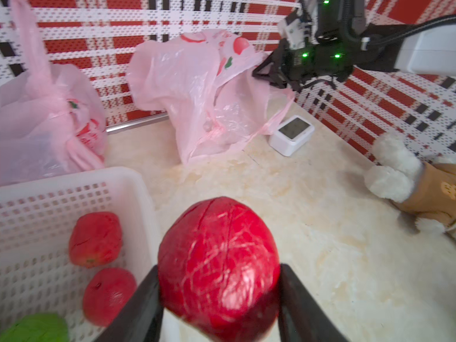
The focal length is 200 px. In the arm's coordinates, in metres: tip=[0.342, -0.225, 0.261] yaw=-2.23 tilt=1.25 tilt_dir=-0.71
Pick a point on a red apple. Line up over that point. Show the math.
Red apple: pixel (215, 240)
Going straight down, the gripper lands at: (218, 275)
Offset right in the image ~ -0.006 m
Offset up in the image ~ 0.003 m
Image right, in the arm's axes = (cos(yaw), sin(yaw)) = (cos(-2.23), sin(-2.23)) = (-0.612, -0.790)
Image up, in the arm's axes = (-sin(yaw), cos(yaw)) = (0.790, -0.612)
Move = offset right * image right + offset up * image up = -0.006 * (-0.612, -0.790) + 0.003 * (0.790, -0.612) = (0.006, 0.003) m
New position = tip + move = (0.342, -0.225) + (0.006, 0.003) = (0.348, -0.222) m
Distance to move = sqrt(0.006**2 + 0.003**2) = 0.007 m
Already lined up (within 0.02 m)? 0.007 < 0.02, so yes
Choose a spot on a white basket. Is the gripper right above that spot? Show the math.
White basket: pixel (41, 186)
Going straight down, the gripper lands at: (218, 275)
Offset right in the image ~ -0.213 m
Offset up in the image ~ 0.131 m
Image right, in the arm's axes = (cos(yaw), sin(yaw)) = (cos(-2.23), sin(-2.23)) = (-0.612, -0.790)
Image up, in the arm's axes = (-sin(yaw), cos(yaw)) = (0.790, -0.612)
Move = offset right * image right + offset up * image up = -0.213 * (-0.612, -0.790) + 0.131 * (0.790, -0.612) = (0.234, 0.088) m
New position = tip + move = (0.342, -0.225) + (0.234, 0.088) = (0.576, -0.137) m
Distance to move = sqrt(0.234**2 + 0.088**2) = 0.250 m
Lined up (within 0.02 m)? 0.250 >= 0.02, so no
